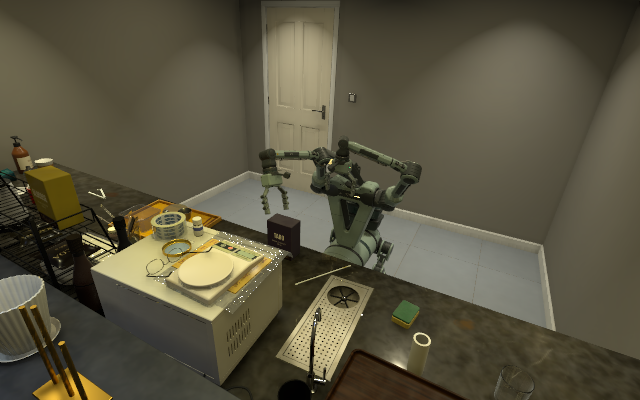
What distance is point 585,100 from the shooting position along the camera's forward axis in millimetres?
2567

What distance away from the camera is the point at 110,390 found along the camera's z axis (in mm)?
751

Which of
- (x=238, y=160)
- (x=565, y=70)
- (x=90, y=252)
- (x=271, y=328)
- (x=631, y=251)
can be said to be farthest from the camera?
(x=238, y=160)

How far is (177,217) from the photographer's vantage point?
1.159 metres

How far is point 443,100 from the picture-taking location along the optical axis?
3031mm

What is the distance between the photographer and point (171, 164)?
3.327 m

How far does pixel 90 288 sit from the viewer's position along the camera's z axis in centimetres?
105.7

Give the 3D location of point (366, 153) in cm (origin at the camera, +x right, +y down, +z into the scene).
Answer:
(20.4, -20.4, 147.3)

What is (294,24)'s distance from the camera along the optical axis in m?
3.426

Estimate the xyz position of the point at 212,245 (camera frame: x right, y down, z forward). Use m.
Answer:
(-0.331, 0.140, 1.031)

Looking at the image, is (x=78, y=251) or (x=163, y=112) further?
(x=163, y=112)

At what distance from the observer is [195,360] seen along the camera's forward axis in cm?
91.2

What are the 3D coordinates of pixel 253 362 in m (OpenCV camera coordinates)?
(-0.198, 0.484, 1.000)

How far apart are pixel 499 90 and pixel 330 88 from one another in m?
1.571

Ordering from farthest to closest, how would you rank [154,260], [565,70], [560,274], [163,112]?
[163,112]
[565,70]
[560,274]
[154,260]

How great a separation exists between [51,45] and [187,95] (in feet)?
3.847

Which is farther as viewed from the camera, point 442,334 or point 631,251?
point 631,251

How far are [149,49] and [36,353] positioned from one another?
2715 millimetres

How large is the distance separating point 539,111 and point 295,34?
7.794ft

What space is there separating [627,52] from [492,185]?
1.299 meters

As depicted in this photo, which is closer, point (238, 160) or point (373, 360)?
point (373, 360)

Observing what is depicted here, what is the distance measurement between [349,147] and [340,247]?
775mm

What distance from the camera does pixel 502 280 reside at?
2762mm
